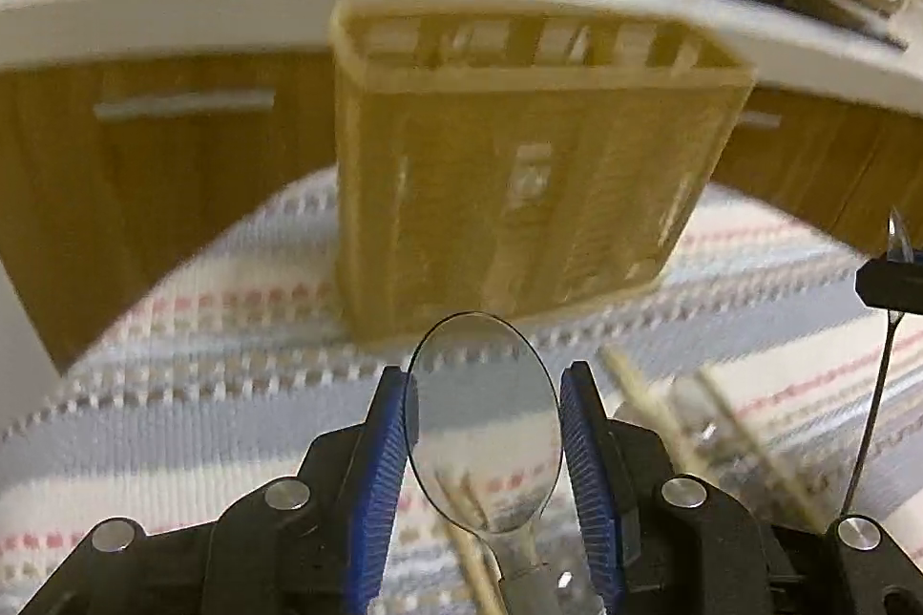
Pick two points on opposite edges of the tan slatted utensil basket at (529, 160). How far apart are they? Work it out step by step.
Actual span ≈ 15.2 cm
Opposite edges: (540, 6), (549, 310)
Span in pixels = √((549 - 540)² + (310 - 6)²) = 304 px
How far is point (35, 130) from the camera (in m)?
0.351
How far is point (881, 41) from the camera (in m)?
0.622
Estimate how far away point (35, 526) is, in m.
0.173
